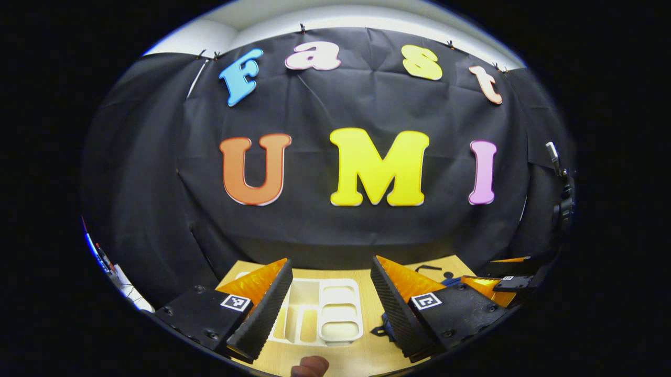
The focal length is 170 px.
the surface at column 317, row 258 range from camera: 73.2 cm
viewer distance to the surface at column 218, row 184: 62.0 cm
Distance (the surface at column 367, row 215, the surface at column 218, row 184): 66.4 cm
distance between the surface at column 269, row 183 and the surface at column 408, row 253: 71.9 cm
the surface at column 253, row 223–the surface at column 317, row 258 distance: 35.1 cm
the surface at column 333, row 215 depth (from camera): 65.7 cm
